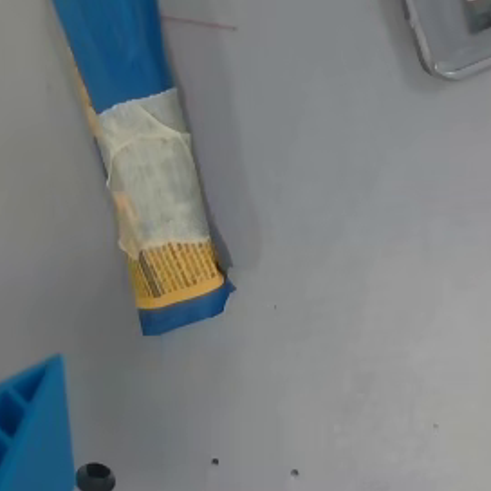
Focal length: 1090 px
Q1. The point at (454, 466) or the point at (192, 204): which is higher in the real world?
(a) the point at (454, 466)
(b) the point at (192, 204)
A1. (b)

